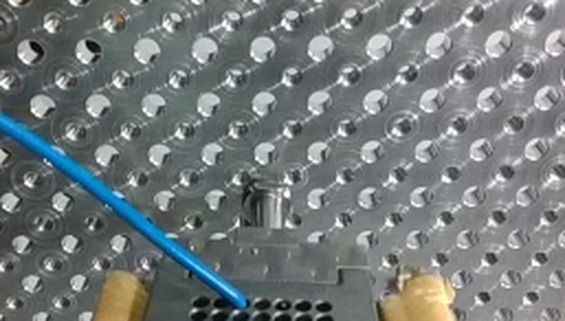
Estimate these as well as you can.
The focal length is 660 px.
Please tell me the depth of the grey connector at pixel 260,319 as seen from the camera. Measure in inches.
5.2
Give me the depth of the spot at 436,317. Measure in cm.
13.7
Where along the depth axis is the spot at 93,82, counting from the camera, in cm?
23.8
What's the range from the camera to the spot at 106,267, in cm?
27.9
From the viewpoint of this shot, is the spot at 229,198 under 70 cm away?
yes
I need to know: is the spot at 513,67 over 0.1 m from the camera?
yes
